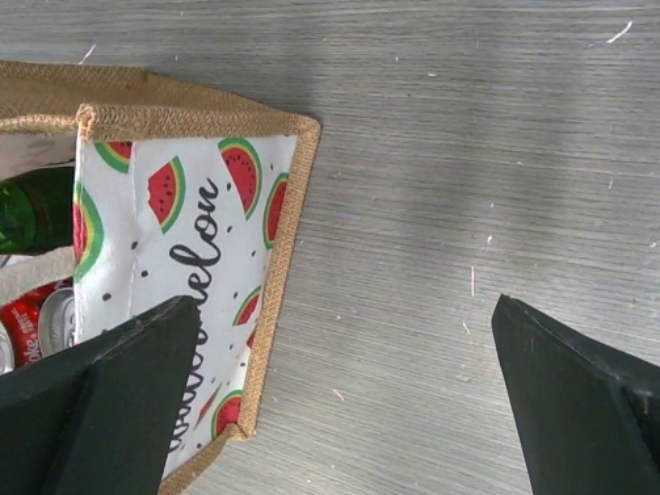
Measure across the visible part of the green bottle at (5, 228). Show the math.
Physical size ~ 2.9 cm
Endpoints: (0, 181), (9, 255)
Apparent size = sqrt((9 - 0)**2 + (255 - 181)**2) = 75 px
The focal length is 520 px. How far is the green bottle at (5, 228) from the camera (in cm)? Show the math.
Depth = focal length * physical size / apparent size = 520 * 2.9 / 75 = 20.1 cm
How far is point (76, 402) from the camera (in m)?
0.086
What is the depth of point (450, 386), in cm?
29.3
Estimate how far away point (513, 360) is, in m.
0.134
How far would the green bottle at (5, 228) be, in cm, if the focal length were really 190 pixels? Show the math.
Depth = focal length * physical size / apparent size = 190 * 2.9 / 75 = 7.3 cm
